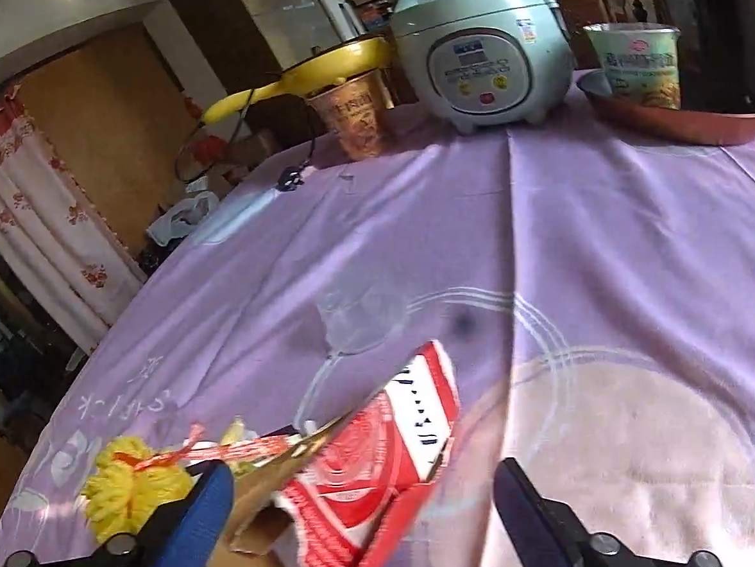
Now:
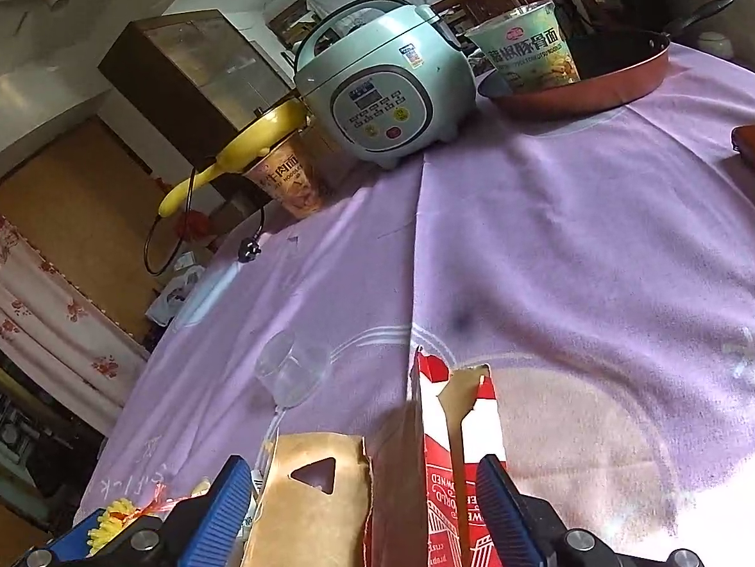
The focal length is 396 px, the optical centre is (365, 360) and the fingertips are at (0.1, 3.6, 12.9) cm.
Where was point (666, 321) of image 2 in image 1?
out of view
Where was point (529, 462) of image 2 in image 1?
[649, 466]
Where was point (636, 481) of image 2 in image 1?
[741, 501]
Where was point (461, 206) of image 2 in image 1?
[560, 189]
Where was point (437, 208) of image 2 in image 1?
[531, 184]
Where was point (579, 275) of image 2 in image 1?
[690, 292]
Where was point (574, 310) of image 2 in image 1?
[688, 324]
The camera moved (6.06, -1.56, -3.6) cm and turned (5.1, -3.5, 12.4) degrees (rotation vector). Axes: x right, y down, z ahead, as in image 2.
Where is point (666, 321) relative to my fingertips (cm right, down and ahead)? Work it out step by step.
Match in image 1: out of view, so can't triangulate
Depth by eye ≈ 14.0 cm
Right of the camera ≈ 13.6 cm
Down from the camera ≈ -1.8 cm
Offset = (right, down, depth) - fingertips = (13.6, -1.8, 14.0) - (0.1, 3.6, 12.9) = (13.5, -5.4, 1.1) cm
Between the fingers? no
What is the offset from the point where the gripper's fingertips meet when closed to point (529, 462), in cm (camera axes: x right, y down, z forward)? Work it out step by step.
Match in image 1: (649, 466)
Lens distortion: too large to triangulate
Depth by eye ≈ 14.9 cm
Right of the camera ≈ 6.7 cm
Down from the camera ≈ 4.2 cm
Offset = (right, down, depth) - fingertips = (6.7, 4.2, 14.9) - (0.1, 3.6, 12.9) = (6.6, 0.6, 2.0) cm
Between the fingers? no
